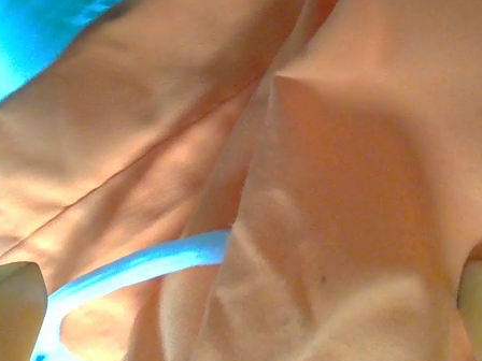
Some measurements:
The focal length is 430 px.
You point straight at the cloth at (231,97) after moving 5 millimeters to the left and 31 millimeters up.
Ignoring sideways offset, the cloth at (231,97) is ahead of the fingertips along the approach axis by 32 millimeters.
